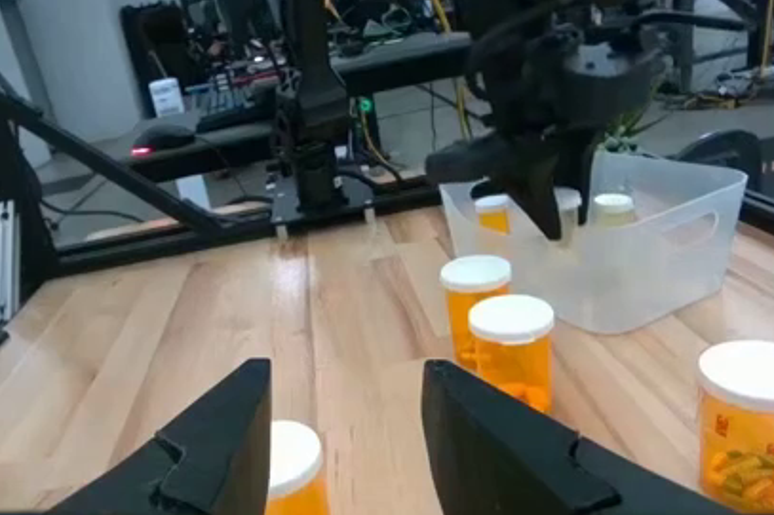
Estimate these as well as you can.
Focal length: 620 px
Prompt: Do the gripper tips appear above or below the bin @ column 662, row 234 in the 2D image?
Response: below

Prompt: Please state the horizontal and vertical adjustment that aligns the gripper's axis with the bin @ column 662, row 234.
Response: 224 mm right, then 57 mm down

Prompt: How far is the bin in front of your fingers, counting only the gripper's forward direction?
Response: 283 mm

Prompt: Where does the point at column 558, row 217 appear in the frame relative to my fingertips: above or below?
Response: above

